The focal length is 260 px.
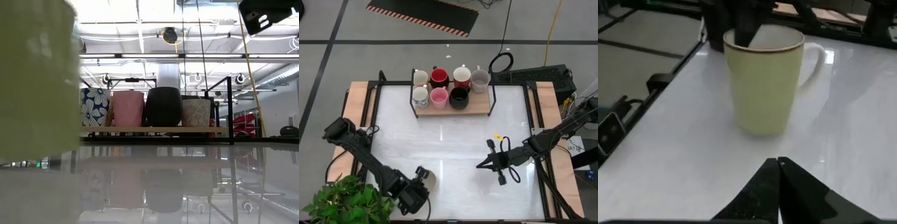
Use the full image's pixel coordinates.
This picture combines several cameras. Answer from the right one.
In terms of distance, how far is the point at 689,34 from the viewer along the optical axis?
275.0 cm

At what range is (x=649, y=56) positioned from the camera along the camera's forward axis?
2.382 m

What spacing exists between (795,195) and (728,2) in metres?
0.285

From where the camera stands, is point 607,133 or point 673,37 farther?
point 673,37

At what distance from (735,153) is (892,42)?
45.3 cm

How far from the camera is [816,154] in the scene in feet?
1.097

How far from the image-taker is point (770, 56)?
26.5 cm

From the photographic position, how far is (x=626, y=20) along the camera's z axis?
117.69 inches

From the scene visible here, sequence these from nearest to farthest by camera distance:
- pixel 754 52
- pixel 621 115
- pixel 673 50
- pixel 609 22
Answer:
pixel 754 52 < pixel 621 115 < pixel 673 50 < pixel 609 22

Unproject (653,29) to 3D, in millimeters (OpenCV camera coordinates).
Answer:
(-1023, -895, 2815)

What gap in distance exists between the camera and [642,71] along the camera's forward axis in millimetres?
2187

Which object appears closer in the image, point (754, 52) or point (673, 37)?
point (754, 52)

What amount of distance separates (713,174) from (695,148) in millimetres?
47

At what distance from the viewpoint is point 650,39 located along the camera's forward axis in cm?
262.3

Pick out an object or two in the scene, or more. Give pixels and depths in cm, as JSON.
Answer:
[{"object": "cream mug", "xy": [764, 80], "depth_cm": 28.3}]

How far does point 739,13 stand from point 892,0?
37.3 centimetres

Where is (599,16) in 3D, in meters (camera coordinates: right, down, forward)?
(-1.708, -1.108, 2.999)

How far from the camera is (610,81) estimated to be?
2.063 m
